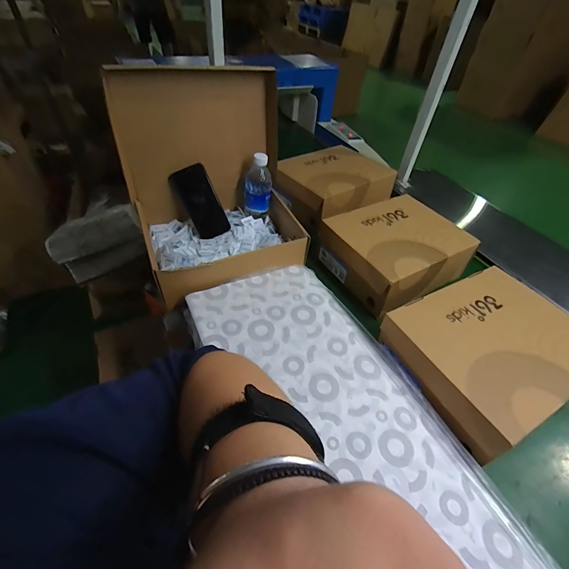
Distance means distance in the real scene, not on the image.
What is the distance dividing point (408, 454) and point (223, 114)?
27.79 inches

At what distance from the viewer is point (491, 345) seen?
0.523m

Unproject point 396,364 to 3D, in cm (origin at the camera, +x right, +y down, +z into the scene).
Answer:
(19.7, 14.1, 55.3)

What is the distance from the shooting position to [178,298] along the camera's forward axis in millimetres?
601

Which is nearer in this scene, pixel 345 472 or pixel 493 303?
pixel 345 472

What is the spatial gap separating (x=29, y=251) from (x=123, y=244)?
503 millimetres

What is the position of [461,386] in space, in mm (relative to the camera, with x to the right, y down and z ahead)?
(262, 150, 466)

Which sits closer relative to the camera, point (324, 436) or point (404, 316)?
point (324, 436)

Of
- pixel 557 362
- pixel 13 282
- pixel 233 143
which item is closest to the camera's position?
pixel 557 362

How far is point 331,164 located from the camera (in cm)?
92.9

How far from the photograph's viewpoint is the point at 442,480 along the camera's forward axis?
416mm

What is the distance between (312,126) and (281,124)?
19.0cm

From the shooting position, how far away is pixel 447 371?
48.2cm

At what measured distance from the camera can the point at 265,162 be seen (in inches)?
27.39

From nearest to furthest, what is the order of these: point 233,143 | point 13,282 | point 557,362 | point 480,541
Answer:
1. point 480,541
2. point 557,362
3. point 233,143
4. point 13,282

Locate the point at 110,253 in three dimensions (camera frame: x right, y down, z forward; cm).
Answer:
(-55.5, -9.8, 100.6)

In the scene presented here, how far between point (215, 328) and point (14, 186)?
1.029 meters

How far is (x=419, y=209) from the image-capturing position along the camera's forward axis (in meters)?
0.792

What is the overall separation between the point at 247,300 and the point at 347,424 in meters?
0.280

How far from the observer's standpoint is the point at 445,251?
0.698 m

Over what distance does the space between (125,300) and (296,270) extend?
800 millimetres

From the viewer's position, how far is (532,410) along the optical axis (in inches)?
17.43

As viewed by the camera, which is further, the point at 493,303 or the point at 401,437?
the point at 493,303
